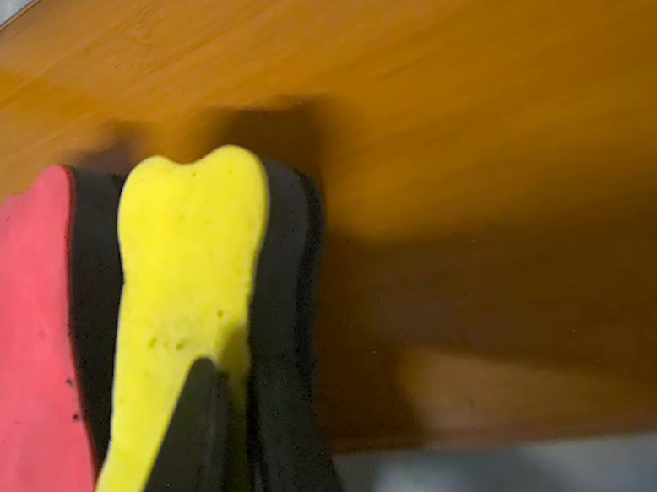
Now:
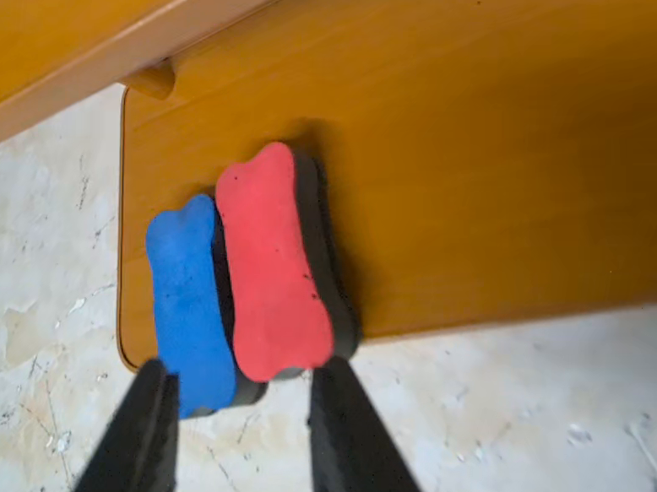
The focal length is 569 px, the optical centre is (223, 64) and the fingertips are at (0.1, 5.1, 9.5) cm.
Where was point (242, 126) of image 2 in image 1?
[51, 134]
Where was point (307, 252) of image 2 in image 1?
[75, 342]
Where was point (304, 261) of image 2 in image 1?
[69, 355]
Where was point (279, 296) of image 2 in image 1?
[38, 410]
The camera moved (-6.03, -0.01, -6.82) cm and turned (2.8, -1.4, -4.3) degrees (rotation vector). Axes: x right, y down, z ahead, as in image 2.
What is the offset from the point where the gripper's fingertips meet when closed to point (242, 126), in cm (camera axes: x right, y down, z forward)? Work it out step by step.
Match in image 1: (51, 134)
Lens distortion: small
Without the rotation = (51, 134) rotated by (-2.8, 1.4, 4.3) degrees = (59, 149)
Parallax in x = 59 - 242 = -183 px
Pixels from centre = 59 - 223 = -164 px
Depth = (focal length * move right - pixels from centre * move ahead) / parallax = (569 * (-6.03) - (-164) * (-6.82)) / (-183) = (-3431.07 - 1118.48) / (-183) = -4549.55 / (-183) = 24.9 cm
Right of the camera ~ 0.8 cm
Down from the camera ~ 2.5 cm
From the fingertips = (right, down, depth) - fingertips = (0.8, 2.5, 24.9) - (0.1, 5.1, 9.5) = (0.7, -2.6, 15.4) cm
Would the fingertips close on that exact spot? no
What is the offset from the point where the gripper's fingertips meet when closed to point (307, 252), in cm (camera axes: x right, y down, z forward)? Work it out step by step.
Match in image 1: (75, 342)
Lens distortion: small
Without the rotation = (75, 342) rotated by (-2.8, 1.4, 4.3) degrees = (64, 364)
Parallax in x = 64 - 307 = -243 px
Pixels from centre = 64 - 223 = -159 px
Depth = (focal length * move right - pixels from centre * move ahead) / parallax = (569 * (-6.03) - (-159) * (-6.82)) / (-243) = (-3431.07 - 1084.38) / (-243) = -4515.45 / (-243) = 18.6 cm
Right of the camera ~ 2.7 cm
Down from the camera ~ 5.7 cm
From the fingertips = (right, down, depth) - fingertips = (2.7, 5.7, 18.6) - (0.1, 5.1, 9.5) = (2.6, 0.6, 9.1) cm
Would the fingertips close on that exact spot? no
